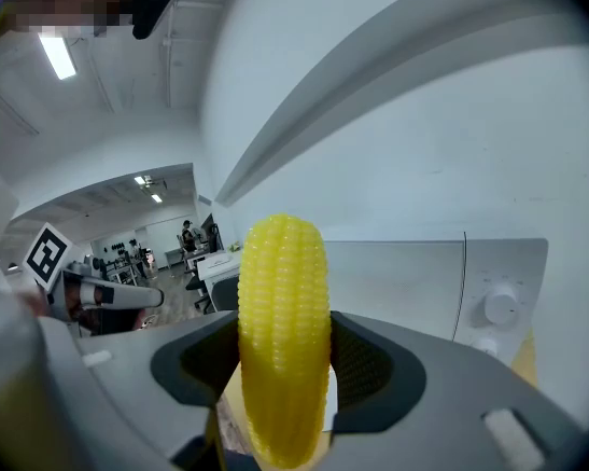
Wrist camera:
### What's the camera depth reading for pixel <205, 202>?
2.36 metres

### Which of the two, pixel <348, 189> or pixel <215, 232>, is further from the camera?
pixel <215, 232>

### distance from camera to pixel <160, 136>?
1.72 metres

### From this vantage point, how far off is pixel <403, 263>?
0.20 metres

